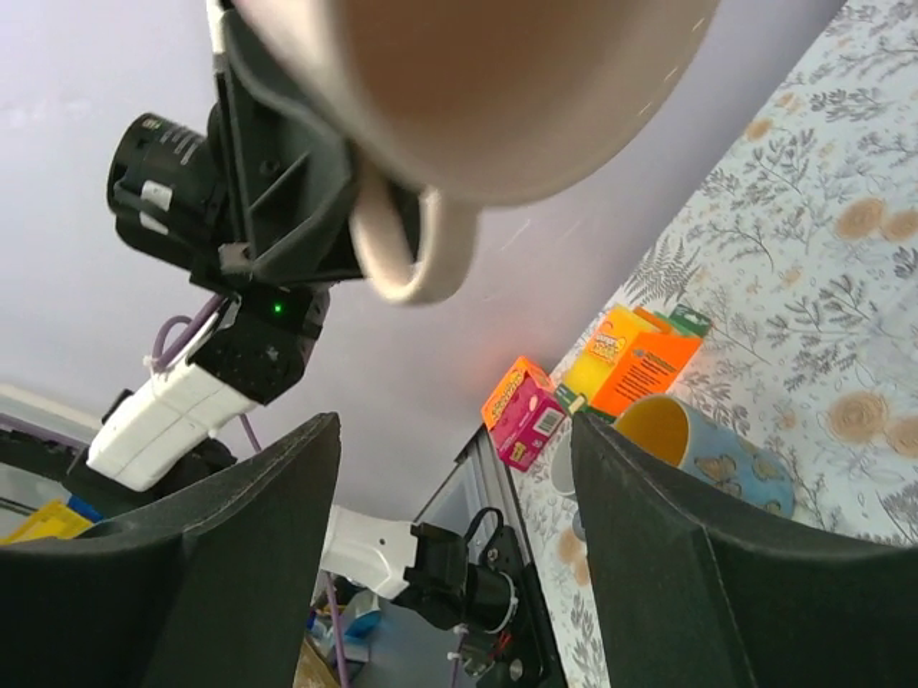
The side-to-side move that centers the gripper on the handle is 0.005 m to the left.
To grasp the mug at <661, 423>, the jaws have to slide right.
